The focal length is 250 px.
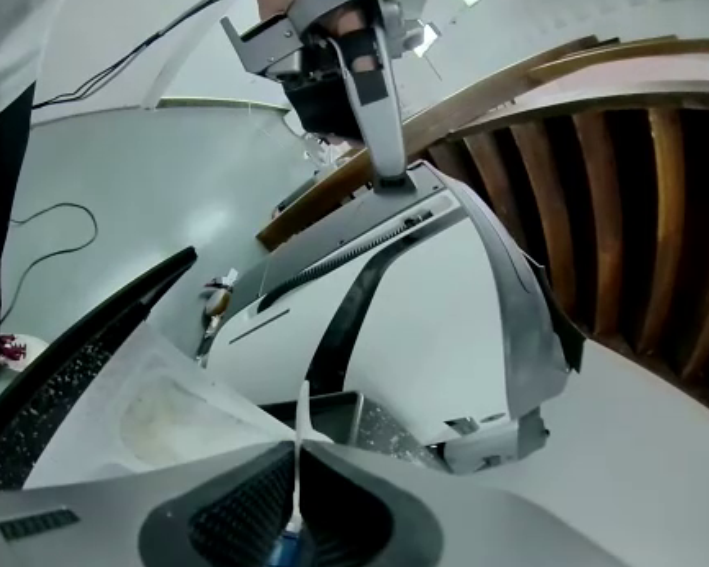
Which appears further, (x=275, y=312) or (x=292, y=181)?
(x=292, y=181)

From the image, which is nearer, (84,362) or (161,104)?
(84,362)

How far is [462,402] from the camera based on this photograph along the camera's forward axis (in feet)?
1.319

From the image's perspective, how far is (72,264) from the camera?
0.513 m

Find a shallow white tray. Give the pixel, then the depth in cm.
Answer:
(153, 408), 9.3 cm

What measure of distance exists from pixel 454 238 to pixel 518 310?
0.164 meters

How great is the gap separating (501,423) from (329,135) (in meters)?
0.650

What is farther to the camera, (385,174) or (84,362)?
(385,174)

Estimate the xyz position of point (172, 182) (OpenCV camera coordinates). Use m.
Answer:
(-0.945, -0.589, 1.083)

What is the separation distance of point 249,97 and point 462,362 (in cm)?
306.0

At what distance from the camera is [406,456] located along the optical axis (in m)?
0.201

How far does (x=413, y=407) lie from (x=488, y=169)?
51.57 inches

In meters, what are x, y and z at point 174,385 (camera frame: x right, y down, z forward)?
(-0.103, 0.058, 0.110)

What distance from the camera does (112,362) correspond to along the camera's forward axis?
0.269 ft

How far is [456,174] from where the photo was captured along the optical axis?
1.455m

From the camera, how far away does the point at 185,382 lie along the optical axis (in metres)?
0.117

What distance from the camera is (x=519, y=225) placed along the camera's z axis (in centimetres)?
138.6

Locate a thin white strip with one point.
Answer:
[282,556]

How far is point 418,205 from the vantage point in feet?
1.818
